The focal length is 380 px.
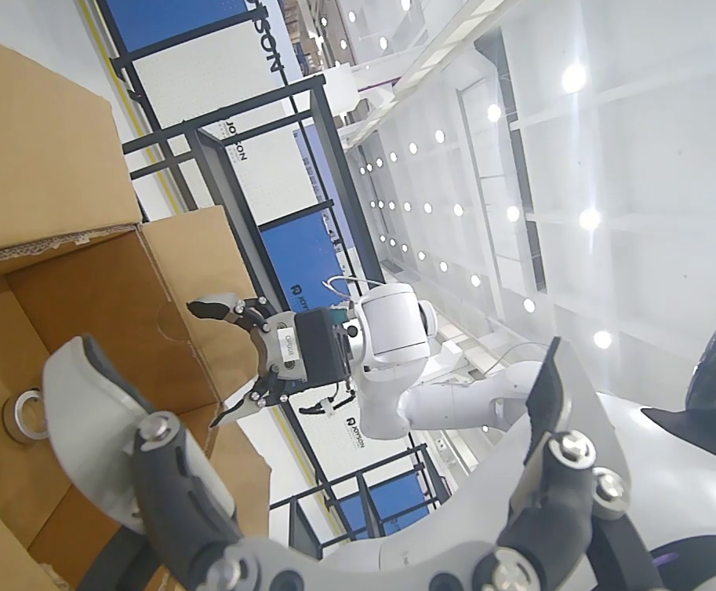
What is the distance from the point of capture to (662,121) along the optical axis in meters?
3.778

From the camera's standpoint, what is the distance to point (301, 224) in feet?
10.094

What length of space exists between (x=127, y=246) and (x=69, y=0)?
2.929 metres

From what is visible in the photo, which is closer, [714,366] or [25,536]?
[25,536]

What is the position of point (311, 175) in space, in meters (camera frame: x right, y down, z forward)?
(-0.365, -0.945, 3.052)

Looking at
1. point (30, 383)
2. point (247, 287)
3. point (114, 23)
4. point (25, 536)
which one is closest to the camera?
point (25, 536)

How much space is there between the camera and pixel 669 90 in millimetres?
3620

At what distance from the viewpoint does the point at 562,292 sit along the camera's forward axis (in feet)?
18.448

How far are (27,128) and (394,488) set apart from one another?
12.596ft

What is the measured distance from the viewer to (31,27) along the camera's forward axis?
5.786 ft

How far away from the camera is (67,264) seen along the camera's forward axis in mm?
399

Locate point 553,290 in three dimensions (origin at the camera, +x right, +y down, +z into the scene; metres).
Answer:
(3.040, -0.078, 5.752)

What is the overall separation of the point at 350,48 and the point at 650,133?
5487 millimetres

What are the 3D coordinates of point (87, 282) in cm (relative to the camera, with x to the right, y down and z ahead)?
(-29.3, -1.4, 40.7)

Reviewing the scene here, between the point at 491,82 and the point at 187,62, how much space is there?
14.872ft

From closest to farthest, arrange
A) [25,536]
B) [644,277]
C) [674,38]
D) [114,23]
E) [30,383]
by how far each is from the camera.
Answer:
[25,536]
[30,383]
[114,23]
[674,38]
[644,277]

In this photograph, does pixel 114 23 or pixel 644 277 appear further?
pixel 644 277

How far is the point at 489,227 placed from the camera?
6527 millimetres

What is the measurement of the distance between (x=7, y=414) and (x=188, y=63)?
3.040 meters

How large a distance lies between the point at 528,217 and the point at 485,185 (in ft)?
3.277

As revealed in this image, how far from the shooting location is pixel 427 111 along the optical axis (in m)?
6.966

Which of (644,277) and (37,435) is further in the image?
(644,277)

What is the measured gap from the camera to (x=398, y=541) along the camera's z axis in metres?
0.505
